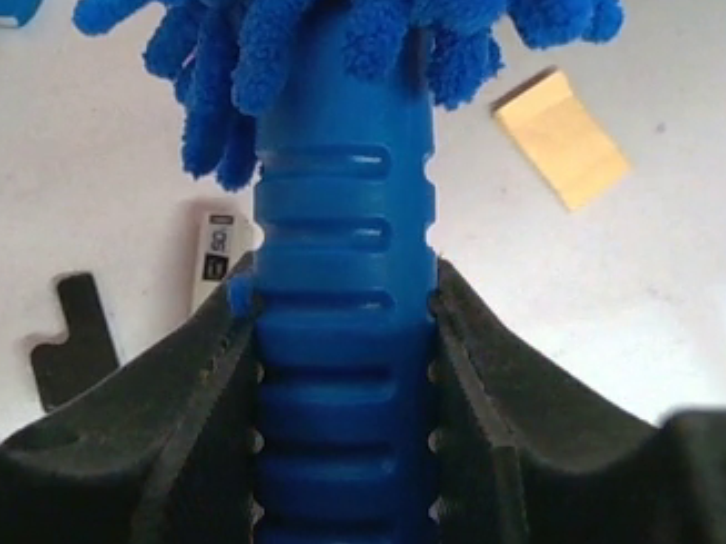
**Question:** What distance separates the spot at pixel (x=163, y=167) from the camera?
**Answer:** about 50.5 centimetres

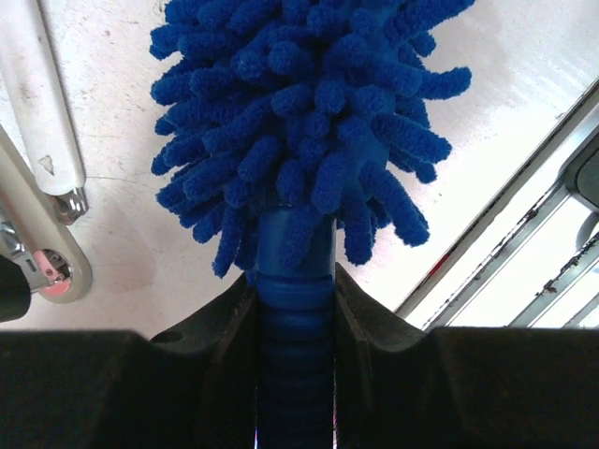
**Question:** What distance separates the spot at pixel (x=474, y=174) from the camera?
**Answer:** about 17.1 centimetres

